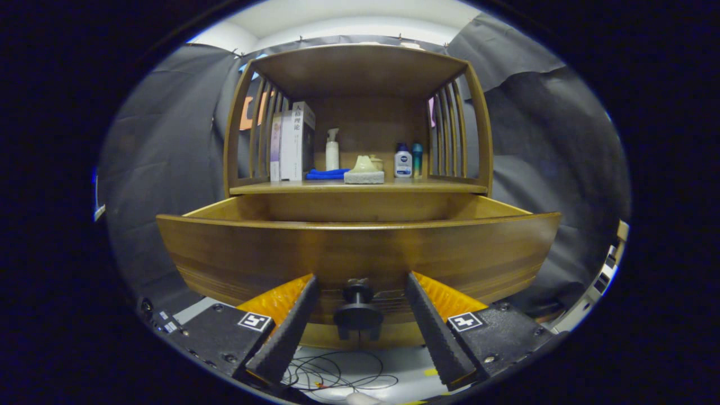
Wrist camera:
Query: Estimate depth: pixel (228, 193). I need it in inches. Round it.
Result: 12 inches
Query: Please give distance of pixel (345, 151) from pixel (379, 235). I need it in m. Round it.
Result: 0.55 meters
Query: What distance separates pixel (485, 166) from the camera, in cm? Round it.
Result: 31 centimeters
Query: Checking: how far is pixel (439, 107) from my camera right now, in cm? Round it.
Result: 47 centimeters
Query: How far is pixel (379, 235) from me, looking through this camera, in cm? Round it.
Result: 14 centimeters
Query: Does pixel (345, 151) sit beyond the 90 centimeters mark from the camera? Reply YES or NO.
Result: NO
